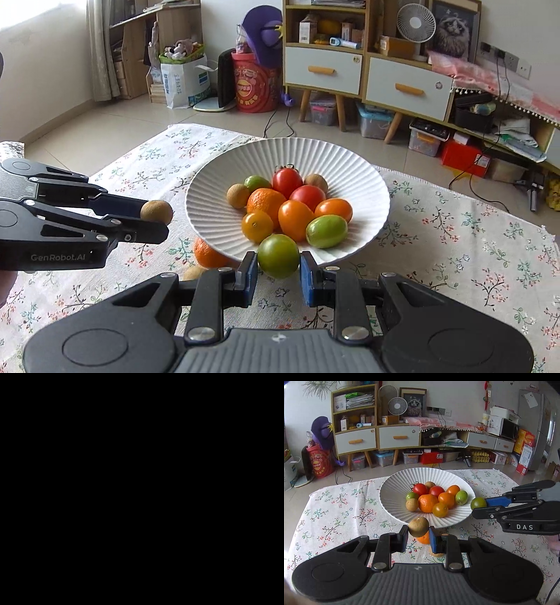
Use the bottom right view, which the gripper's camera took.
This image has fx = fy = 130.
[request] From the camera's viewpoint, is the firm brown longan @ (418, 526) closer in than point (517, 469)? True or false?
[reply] True
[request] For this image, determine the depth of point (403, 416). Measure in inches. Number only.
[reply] 43.7
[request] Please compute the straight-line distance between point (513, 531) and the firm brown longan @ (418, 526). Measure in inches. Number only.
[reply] 4.4
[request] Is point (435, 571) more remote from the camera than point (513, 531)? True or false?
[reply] False
